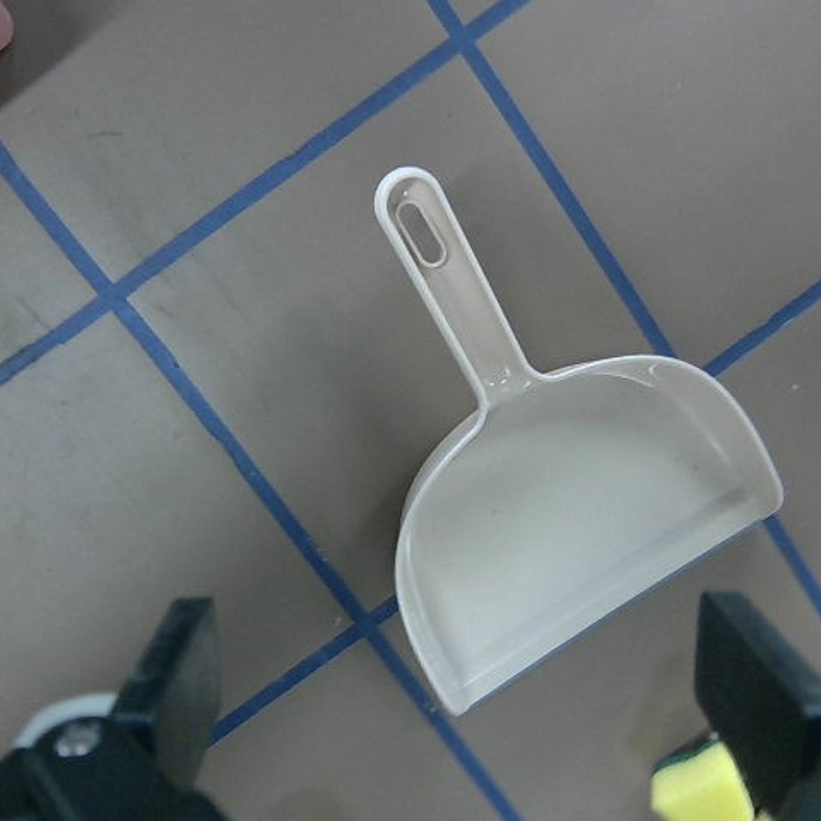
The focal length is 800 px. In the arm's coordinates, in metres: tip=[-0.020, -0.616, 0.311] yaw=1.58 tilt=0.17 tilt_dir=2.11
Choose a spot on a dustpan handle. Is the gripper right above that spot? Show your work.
Dustpan handle: at (416, 218)
Going straight down, the gripper lands at: (354, 413)
Offset right in the picture ~ 0.037 m
Offset up in the picture ~ 0.111 m
Picture right, in the arm's axes = (cos(yaw), sin(yaw)) = (cos(1.58), sin(1.58)) = (-0.009, 1.000)
Picture up, in the arm's axes = (-sin(yaw), cos(yaw)) = (-1.000, -0.009)
Move = offset right * picture right + offset up * picture up = 0.037 * (-0.009, 1.000) + 0.111 * (-1.000, -0.009) = (-0.111, 0.036) m
Target = tip + move = (-0.020, -0.616) + (-0.111, 0.036) = (-0.131, -0.580) m
Length of the move = sqrt((-0.111)**2 + 0.036**2) = 0.117 m
Lined up (within 0.02 m)? 0.117 >= 0.02, so no
